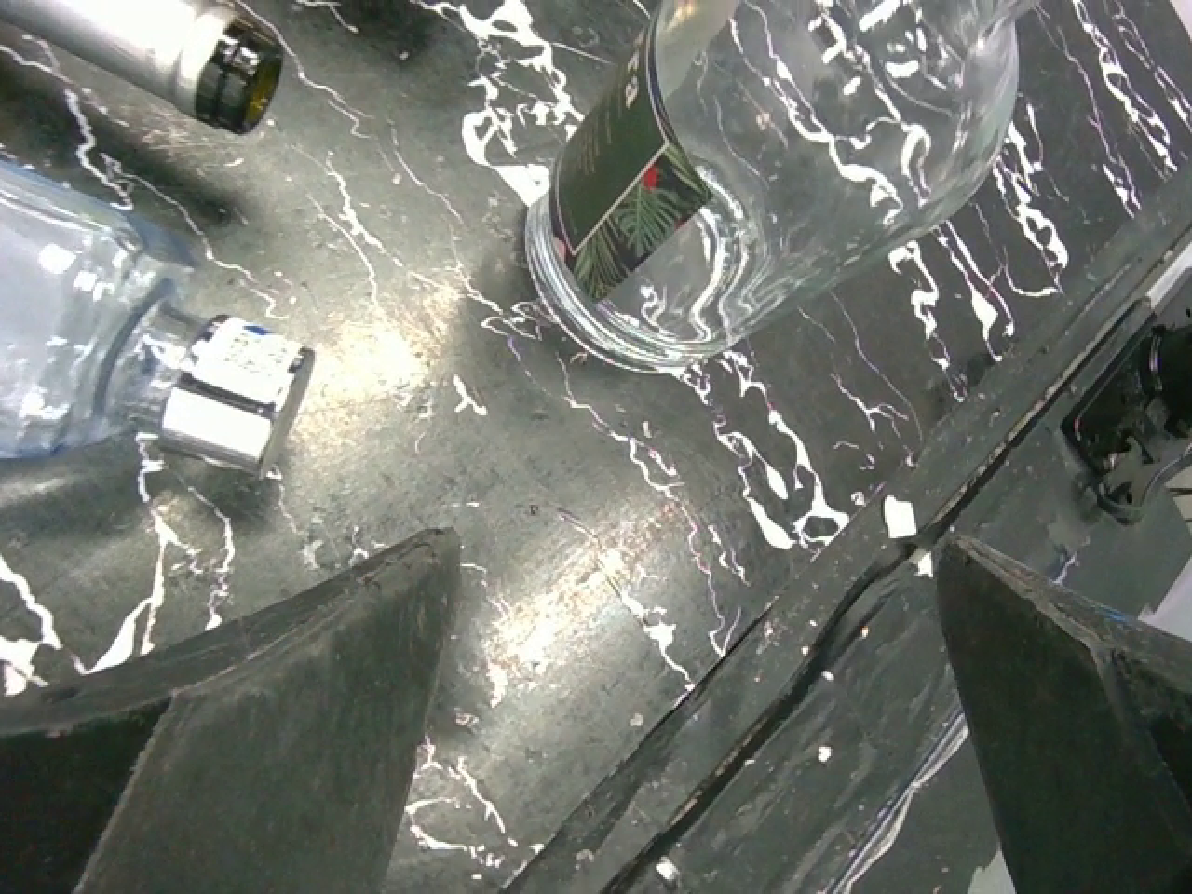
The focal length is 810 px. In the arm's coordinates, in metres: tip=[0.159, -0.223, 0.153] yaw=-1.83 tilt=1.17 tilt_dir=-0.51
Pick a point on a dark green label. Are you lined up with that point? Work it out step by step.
Dark green label: at (632, 190)
Where the gripper would land if lowered straight down: (488, 589)
Error right in the picture ≈ 0.007 m
Error up in the picture ≈ 0.101 m
Picture right, in the arm's axes = (cos(yaw), sin(yaw)) = (cos(-1.83), sin(-1.83)) = (-0.256, -0.967)
Picture up, in the arm's axes = (-sin(yaw), cos(yaw)) = (0.967, -0.256)
Move = error right * picture right + error up * picture up = 0.007 * (-0.256, -0.967) + 0.101 * (0.967, -0.256) = (0.096, -0.033) m
Target = tip + move = (0.159, -0.223) + (0.096, -0.033) = (0.255, -0.256) m
Distance to move = sqrt(0.096^2 + (-0.033)^2) = 0.102 m
Lined up (within 0.02 m)? 0.102 >= 0.02, so no
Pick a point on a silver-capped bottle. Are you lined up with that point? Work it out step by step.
Silver-capped bottle: at (79, 362)
Where the gripper would land if lowered straight down: (488, 589)
Error right in the picture ≈ -0.106 m
Error up in the picture ≈ 0.036 m
Picture right, in the arm's axes = (cos(yaw), sin(yaw)) = (cos(-1.83), sin(-1.83)) = (-0.256, -0.967)
Picture up, in the arm's axes = (-sin(yaw), cos(yaw)) = (0.967, -0.256)
Move = error right * picture right + error up * picture up = -0.106 * (-0.256, -0.967) + 0.036 * (0.967, -0.256) = (0.062, 0.093) m
Target = tip + move = (0.159, -0.223) + (0.062, 0.093) = (0.221, -0.130) m
Distance to move = sqrt(0.062^2 + 0.093^2) = 0.112 m
Lined up (within 0.02 m)? 0.112 >= 0.02, so no
